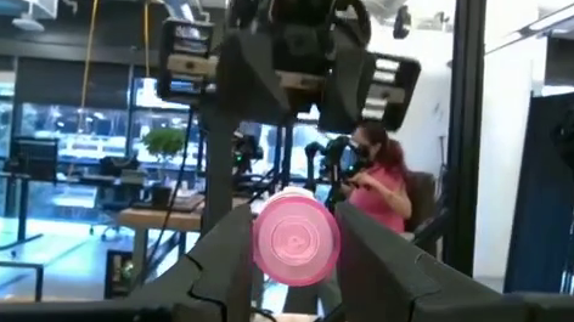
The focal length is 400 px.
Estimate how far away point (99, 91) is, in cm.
411.2
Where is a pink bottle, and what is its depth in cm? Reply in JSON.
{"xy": [296, 230], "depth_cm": 9.6}
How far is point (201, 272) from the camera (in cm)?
6.8
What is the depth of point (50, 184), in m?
3.965
